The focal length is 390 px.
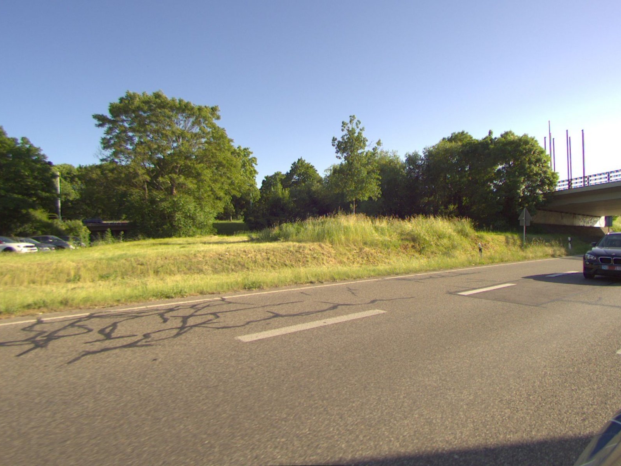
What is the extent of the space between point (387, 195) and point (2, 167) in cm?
4448

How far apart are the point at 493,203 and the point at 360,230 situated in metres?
28.2

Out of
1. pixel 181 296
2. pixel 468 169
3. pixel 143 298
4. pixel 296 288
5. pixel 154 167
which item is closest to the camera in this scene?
pixel 143 298

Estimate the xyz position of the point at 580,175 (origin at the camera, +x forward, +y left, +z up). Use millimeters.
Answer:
(42682, -30064, 6178)

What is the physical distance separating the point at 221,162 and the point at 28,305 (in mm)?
35021

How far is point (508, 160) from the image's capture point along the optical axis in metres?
43.9

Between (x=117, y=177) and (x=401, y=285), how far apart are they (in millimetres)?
34173

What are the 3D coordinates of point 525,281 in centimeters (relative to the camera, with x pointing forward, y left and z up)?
(1121, -627, -136)

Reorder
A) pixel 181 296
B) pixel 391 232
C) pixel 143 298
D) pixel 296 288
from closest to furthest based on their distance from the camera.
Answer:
1. pixel 143 298
2. pixel 181 296
3. pixel 296 288
4. pixel 391 232

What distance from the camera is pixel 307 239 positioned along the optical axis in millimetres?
19648

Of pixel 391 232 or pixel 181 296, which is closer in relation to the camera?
pixel 181 296

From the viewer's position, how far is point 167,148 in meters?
40.5

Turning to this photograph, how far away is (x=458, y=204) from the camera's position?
57232mm

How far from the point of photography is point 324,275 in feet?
39.6

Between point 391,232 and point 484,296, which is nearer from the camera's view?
point 484,296

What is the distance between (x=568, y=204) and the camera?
168 feet

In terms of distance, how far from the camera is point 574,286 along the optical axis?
33.8 ft

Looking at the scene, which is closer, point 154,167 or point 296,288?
point 296,288

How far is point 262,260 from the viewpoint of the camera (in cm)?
1561

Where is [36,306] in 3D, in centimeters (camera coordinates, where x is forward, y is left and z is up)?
(728, 514, -132)

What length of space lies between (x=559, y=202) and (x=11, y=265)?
54887mm

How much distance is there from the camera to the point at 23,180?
39.0m

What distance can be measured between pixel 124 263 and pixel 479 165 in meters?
44.4
